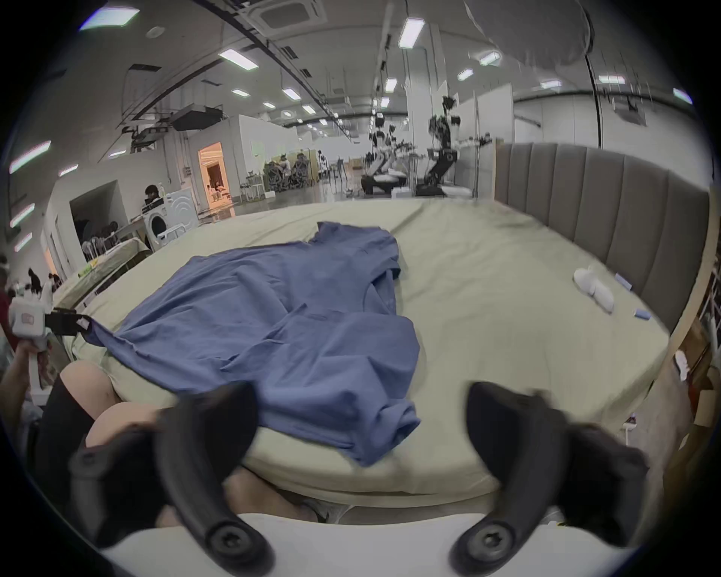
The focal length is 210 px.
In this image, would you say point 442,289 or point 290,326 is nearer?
point 290,326

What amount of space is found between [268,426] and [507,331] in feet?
0.988

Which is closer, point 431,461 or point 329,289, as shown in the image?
point 431,461

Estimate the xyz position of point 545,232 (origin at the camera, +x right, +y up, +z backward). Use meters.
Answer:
(0.651, 0.198, -0.549)

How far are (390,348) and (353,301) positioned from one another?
105 mm

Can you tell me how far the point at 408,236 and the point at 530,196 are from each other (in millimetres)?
687

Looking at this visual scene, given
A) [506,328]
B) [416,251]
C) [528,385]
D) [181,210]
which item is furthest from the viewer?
[181,210]

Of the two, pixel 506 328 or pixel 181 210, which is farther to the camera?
pixel 181 210

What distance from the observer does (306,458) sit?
141 mm

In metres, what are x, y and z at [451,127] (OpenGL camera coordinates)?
(0.999, 1.786, -1.780)

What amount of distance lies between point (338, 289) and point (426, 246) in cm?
25.8

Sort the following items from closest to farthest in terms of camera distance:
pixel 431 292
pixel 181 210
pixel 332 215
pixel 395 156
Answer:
pixel 431 292, pixel 332 215, pixel 181 210, pixel 395 156

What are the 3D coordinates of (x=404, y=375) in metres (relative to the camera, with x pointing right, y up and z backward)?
(0.042, -0.084, -0.194)

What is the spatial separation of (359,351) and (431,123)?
2894mm

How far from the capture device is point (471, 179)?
3004mm

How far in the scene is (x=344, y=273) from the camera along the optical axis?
0.370 meters

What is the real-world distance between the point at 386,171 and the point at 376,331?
4.590m

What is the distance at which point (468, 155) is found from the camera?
2911 millimetres

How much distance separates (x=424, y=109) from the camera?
4.284 m

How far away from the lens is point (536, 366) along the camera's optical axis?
18.5 cm

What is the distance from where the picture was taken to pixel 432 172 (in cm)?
227.5

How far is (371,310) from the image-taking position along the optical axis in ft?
0.936

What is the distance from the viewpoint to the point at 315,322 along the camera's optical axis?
26.1 cm
